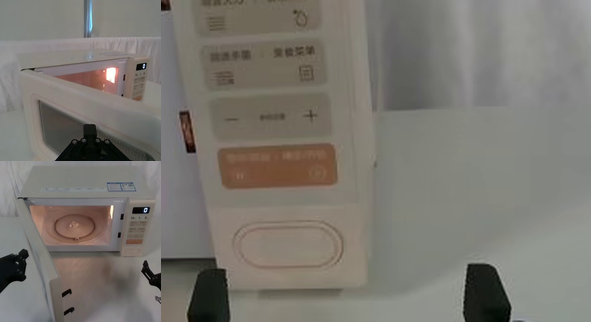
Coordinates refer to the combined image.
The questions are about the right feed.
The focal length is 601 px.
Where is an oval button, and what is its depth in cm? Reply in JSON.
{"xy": [286, 245], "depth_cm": 31.3}
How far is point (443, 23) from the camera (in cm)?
63.7
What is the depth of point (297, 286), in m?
0.323
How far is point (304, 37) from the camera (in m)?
0.273
